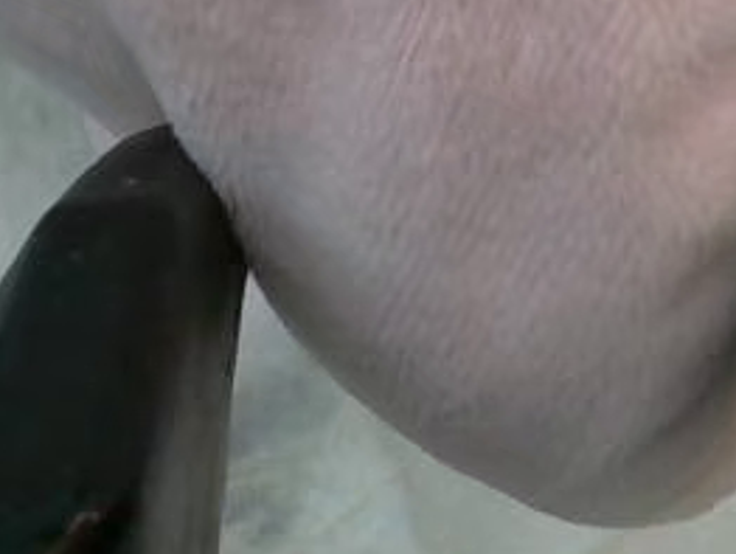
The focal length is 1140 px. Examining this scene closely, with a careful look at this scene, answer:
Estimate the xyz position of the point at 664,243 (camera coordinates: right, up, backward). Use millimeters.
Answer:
(19, 2, -71)

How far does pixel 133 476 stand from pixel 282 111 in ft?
0.082

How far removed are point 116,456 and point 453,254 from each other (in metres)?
0.025

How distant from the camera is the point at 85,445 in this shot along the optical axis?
6.4cm

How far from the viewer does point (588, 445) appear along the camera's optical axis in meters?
0.084

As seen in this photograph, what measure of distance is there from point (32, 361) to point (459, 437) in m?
0.033

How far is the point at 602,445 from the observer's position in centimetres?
8.4

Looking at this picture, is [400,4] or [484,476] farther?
[484,476]

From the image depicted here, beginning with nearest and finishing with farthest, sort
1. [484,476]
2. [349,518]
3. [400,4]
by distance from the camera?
1. [400,4]
2. [484,476]
3. [349,518]

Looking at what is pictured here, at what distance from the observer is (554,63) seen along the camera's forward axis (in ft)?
0.222

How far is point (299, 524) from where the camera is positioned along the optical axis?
704mm

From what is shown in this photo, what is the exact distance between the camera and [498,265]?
0.074 meters

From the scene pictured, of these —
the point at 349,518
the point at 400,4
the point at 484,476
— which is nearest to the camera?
the point at 400,4

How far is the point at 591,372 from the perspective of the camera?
78 mm

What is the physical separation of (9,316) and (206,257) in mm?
12

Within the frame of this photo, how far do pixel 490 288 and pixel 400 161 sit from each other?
1.0cm

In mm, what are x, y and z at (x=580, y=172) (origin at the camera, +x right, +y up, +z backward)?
(13, 7, -71)

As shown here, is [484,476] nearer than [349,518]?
Yes

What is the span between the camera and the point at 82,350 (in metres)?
0.066

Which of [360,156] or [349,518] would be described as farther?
[349,518]

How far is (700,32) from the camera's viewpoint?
0.224 feet

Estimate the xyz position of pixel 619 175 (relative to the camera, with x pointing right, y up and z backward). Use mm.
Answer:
(16, 6, -70)

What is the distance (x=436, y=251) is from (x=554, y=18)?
0.057 ft
